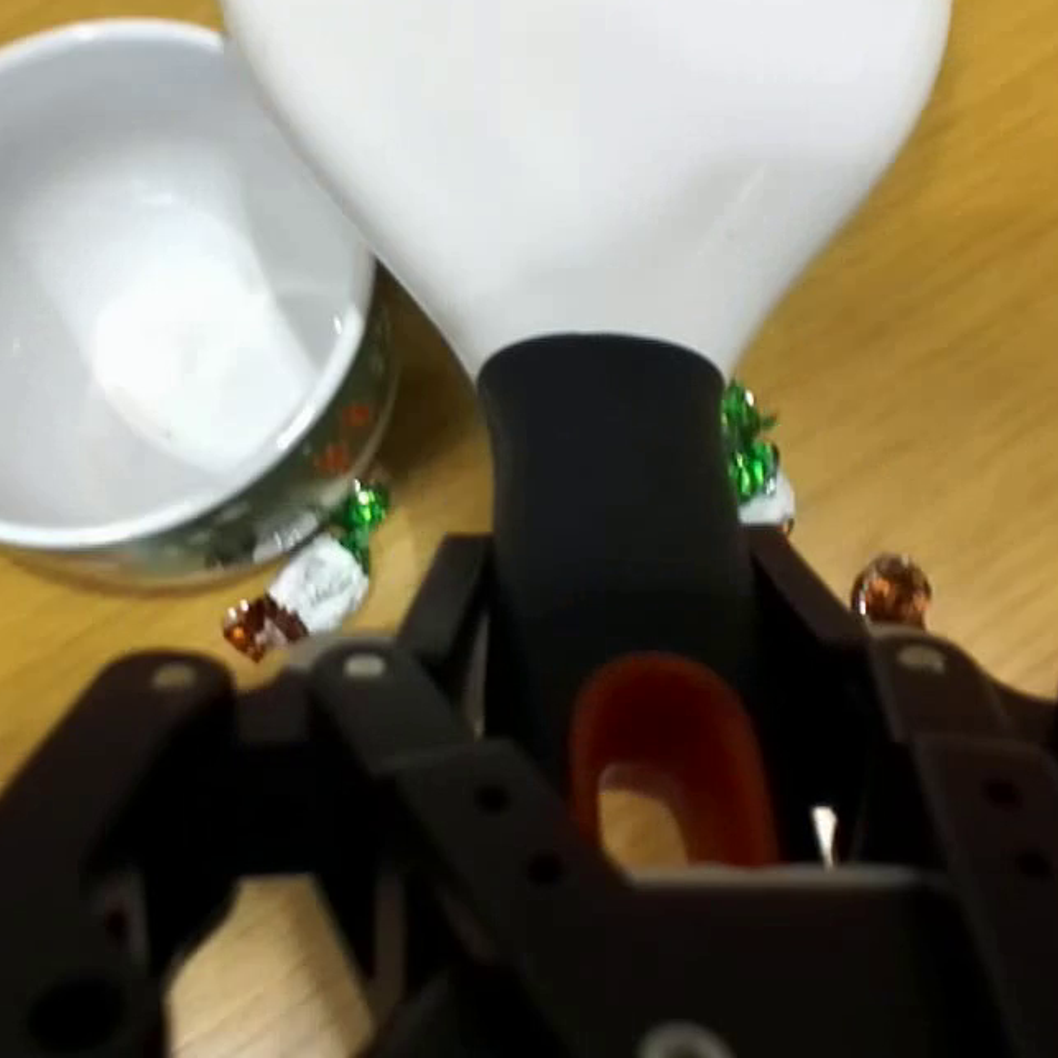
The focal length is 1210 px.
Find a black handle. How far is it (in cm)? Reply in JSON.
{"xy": [621, 550], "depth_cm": 14.5}
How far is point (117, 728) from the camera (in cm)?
11.2
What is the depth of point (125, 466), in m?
0.315
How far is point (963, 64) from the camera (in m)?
0.337
